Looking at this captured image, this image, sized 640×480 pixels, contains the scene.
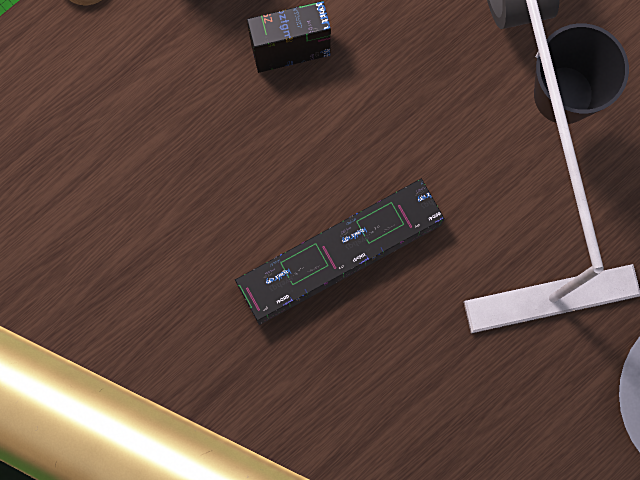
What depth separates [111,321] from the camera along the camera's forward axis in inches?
51.36

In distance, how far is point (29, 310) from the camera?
130.6 cm

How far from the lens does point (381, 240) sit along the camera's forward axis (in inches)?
50.16

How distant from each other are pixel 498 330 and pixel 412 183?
0.159 m

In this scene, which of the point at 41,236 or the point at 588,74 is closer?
the point at 588,74

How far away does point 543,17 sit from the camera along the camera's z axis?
1.249 meters

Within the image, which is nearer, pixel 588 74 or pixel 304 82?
pixel 588 74

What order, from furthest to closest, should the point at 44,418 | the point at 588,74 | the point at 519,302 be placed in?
1. the point at 519,302
2. the point at 588,74
3. the point at 44,418

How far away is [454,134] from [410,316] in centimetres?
17.7

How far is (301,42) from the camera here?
1275 millimetres

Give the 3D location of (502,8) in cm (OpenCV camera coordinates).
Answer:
(16.6, -21.1, 128.4)

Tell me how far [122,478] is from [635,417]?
740 millimetres

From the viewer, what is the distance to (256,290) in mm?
1267

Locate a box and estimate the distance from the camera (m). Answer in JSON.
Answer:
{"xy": [290, 36], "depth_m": 1.255}

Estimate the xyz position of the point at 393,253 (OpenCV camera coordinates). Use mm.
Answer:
(68, 13, 1314)

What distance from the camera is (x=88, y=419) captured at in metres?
0.656

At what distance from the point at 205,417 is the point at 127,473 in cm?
65.1

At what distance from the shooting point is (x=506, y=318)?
1.292 m
